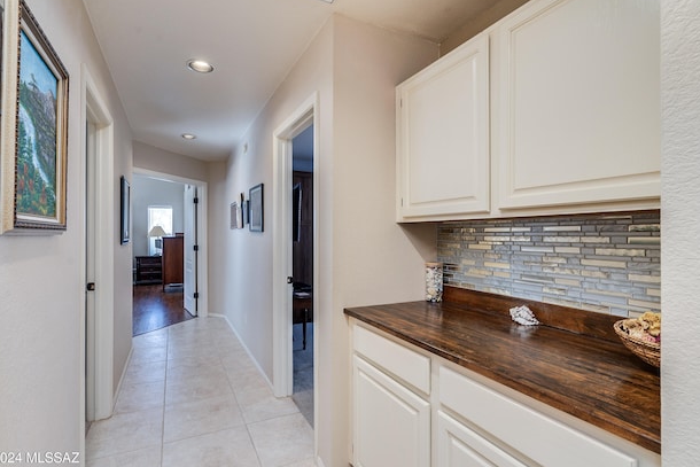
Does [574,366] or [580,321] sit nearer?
[574,366]

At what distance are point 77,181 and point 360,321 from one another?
4.69 ft

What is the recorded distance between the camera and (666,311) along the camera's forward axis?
1.97ft

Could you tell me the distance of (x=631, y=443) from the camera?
0.72 m

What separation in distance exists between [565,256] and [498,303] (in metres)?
0.38

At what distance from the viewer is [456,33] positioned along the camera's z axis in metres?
1.93

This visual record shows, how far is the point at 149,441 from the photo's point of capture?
6.98 feet

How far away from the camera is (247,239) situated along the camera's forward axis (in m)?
3.60

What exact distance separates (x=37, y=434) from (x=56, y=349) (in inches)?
12.0

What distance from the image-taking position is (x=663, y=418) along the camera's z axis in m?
0.60

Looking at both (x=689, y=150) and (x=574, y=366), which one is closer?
(x=689, y=150)

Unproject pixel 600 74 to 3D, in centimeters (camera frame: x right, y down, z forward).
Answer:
(74, -47, 105)

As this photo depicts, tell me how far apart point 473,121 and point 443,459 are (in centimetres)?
127

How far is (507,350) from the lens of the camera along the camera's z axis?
1.15 metres

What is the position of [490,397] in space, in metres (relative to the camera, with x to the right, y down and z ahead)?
(0.41, 0.48, 1.03)

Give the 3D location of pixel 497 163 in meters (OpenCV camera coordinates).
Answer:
(0.57, -0.27, 1.36)

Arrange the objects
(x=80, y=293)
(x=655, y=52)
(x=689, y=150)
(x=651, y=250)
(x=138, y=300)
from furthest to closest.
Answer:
(x=138, y=300) → (x=80, y=293) → (x=651, y=250) → (x=655, y=52) → (x=689, y=150)

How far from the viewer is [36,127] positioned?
1012mm

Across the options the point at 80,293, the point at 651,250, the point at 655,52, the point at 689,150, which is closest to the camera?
the point at 689,150

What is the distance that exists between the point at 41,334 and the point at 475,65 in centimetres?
184

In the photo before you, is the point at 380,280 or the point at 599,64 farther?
the point at 380,280

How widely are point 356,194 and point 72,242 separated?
1.29m

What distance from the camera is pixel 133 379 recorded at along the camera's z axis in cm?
301
